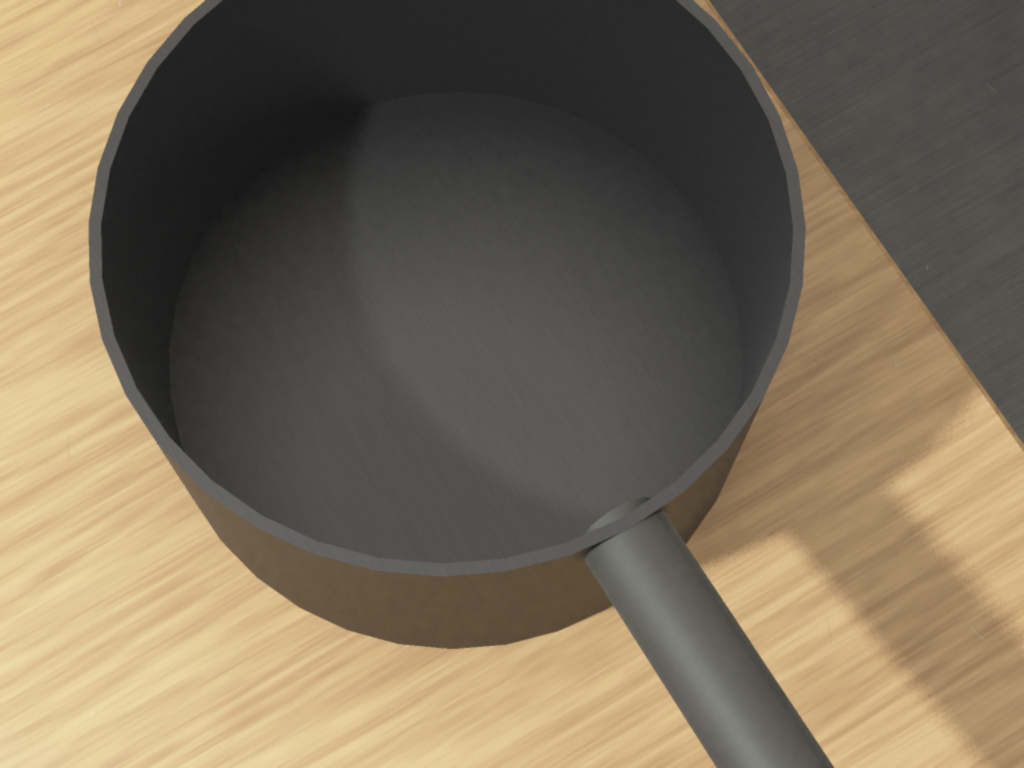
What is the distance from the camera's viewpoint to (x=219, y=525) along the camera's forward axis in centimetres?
54.1

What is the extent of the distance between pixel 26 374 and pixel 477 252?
130 millimetres

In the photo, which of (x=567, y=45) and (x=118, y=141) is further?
(x=567, y=45)

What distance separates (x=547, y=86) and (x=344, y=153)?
61 millimetres

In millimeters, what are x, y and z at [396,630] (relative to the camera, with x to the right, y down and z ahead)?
(-30, 64, 558)

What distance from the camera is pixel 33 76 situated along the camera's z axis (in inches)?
24.81

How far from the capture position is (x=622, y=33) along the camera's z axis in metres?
0.56

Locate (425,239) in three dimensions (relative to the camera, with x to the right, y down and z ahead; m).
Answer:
(-0.024, -0.041, 0.610)

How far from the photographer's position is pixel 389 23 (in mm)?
583

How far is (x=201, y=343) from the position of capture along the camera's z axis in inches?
23.62

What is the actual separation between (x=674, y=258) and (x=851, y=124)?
788 mm

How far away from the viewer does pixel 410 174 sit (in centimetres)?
61.6

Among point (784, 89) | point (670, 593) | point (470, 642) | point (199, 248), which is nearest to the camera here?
point (670, 593)

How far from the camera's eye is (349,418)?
1.946ft

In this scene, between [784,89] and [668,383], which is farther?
[784,89]

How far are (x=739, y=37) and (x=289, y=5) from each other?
0.86m

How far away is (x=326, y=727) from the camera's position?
0.57 metres

